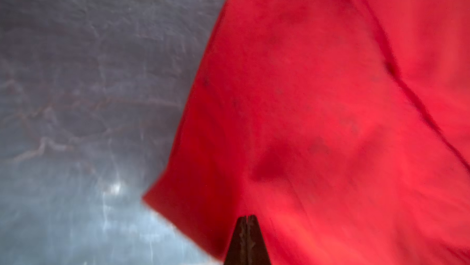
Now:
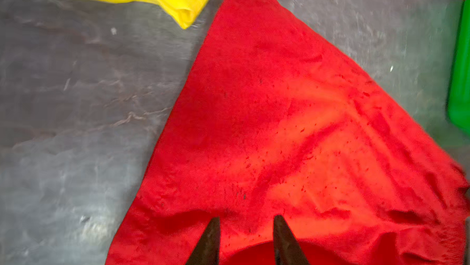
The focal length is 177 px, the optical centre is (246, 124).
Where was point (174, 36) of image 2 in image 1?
out of view
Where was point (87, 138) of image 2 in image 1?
out of view
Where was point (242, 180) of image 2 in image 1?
hidden
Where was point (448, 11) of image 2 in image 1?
out of view
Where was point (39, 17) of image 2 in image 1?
out of view
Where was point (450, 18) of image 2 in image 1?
out of view
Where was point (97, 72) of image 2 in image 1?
out of view
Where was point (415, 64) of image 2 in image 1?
out of view
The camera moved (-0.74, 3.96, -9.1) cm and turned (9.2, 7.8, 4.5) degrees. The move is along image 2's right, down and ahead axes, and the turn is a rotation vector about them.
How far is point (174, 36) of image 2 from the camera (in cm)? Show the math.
In image 1: out of view, so can't triangulate
Estimated depth ≈ 18.1 cm
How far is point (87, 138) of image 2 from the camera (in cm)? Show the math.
In image 1: out of view, so can't triangulate
Estimated depth ≈ 15.3 cm
